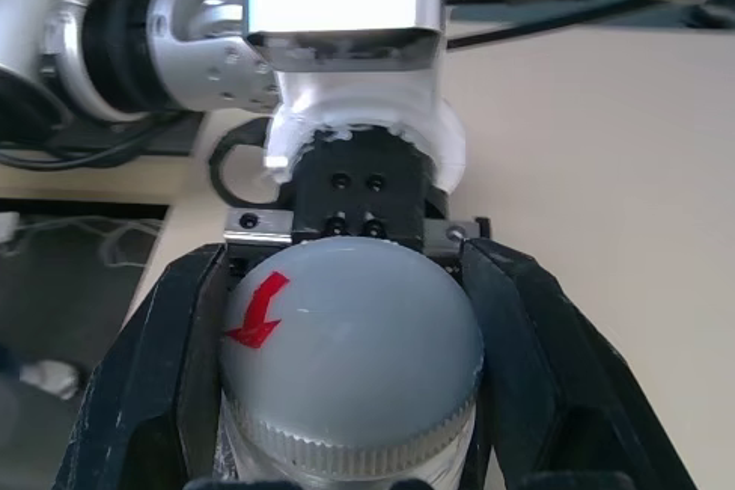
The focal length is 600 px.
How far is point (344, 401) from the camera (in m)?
0.10
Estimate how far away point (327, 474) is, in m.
0.10
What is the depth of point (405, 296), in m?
0.11
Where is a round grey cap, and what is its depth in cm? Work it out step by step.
Position in the image: (347, 350)
Opposite edges: (222, 374), (481, 374)
Size in pixels = 481 - 222 = 259 px
Actual size ≈ 4.6 cm
Distance from the camera = focal length × actual size / size in pixels = 600 × 4.6 / 259 = 10.7 cm
